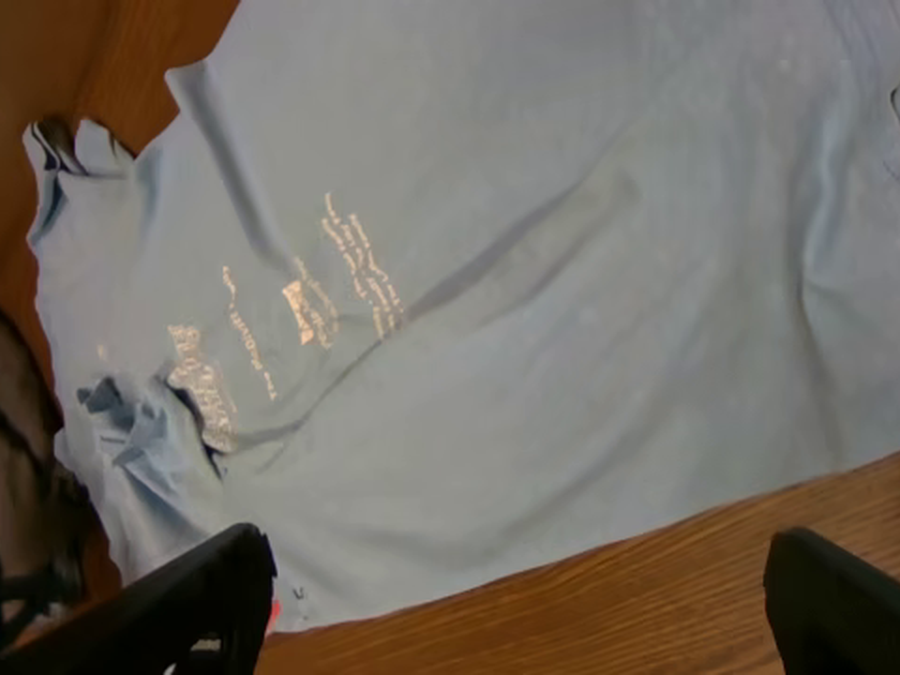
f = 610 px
lateral gap to the fabric at (563, 265): Right by 19 millimeters.
distance from camera to the fabric at (563, 265): 264 millimeters.
